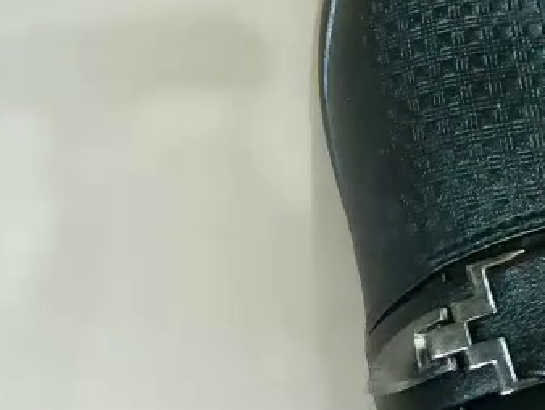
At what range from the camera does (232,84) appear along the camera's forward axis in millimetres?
152

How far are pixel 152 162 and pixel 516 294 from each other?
101 millimetres

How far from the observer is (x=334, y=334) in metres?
0.174

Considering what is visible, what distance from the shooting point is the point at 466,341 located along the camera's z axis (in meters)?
0.091

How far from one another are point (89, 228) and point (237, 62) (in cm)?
6.0

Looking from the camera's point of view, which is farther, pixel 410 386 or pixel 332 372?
pixel 332 372

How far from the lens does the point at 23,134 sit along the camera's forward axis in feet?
0.486

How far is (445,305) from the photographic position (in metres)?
0.096

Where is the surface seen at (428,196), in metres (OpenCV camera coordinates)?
(0.028, -0.002, 0.104)

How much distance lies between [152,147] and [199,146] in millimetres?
12

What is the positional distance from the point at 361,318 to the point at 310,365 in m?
0.022

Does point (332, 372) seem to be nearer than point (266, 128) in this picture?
No

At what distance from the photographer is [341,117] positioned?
129 millimetres

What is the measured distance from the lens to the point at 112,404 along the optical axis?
17.1 cm

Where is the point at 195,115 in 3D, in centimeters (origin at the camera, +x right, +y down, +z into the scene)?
(-2.0, -2.4, 15.3)

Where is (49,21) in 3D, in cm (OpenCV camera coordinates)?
(-5.9, -4.8, 14.2)

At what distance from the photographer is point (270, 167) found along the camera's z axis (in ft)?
0.520

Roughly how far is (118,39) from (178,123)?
0.027m

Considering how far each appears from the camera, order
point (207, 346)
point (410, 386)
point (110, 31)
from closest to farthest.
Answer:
1. point (410, 386)
2. point (110, 31)
3. point (207, 346)

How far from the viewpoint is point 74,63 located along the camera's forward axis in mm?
146

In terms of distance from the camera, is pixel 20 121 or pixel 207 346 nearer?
pixel 20 121

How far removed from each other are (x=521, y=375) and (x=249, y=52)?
10.4 centimetres

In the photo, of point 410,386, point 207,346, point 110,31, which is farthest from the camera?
point 207,346
